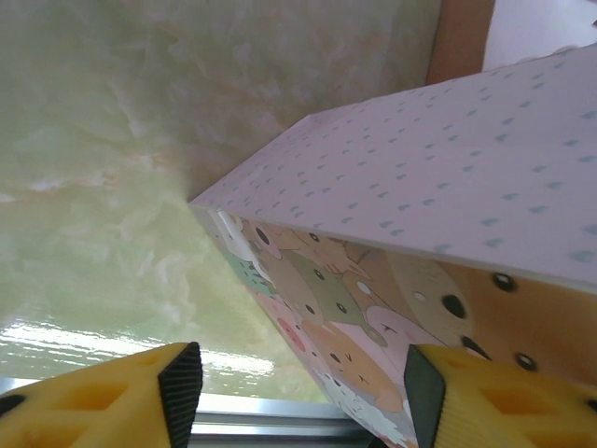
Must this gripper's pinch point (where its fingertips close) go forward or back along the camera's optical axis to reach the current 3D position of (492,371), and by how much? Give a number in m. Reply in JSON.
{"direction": "back", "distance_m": 0.022}

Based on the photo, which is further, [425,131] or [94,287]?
[94,287]

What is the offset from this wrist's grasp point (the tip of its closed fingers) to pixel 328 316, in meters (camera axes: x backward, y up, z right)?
(-0.073, -0.013, 0.013)

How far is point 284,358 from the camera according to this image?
28.3 centimetres

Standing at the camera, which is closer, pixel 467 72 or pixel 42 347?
pixel 42 347

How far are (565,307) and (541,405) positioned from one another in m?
0.019

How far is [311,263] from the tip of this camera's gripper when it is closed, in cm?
5.1

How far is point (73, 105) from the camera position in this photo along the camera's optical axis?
0.637 ft

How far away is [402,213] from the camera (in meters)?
0.104

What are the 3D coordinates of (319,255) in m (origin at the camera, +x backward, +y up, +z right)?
(-0.133, -0.011, 0.008)

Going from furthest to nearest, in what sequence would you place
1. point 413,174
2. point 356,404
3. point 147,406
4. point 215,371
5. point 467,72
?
point 467,72 → point 215,371 → point 356,404 → point 413,174 → point 147,406

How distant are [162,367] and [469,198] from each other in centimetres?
8.3

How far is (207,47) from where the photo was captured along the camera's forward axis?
0.228 meters

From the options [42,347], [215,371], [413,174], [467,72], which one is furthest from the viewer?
[467,72]

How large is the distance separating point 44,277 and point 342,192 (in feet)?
0.557

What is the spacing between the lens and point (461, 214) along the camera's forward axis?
0.298 feet

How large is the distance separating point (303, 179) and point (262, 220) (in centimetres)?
2.8

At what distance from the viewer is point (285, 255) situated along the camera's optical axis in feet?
0.522

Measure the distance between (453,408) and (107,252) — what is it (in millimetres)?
198

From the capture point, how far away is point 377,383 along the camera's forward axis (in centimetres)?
17.4

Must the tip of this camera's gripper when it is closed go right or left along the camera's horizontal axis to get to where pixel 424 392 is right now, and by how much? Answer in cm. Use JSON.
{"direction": "right", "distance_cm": 2.9}

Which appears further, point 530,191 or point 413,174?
point 413,174

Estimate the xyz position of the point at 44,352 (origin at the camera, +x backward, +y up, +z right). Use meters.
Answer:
(-0.199, -0.070, -0.139)

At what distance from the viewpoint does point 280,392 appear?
0.283 metres

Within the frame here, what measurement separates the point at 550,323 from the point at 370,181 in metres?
0.075

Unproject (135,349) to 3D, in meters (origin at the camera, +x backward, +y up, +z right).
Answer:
(-0.224, -0.077, -0.100)

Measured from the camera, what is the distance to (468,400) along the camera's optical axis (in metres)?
0.065
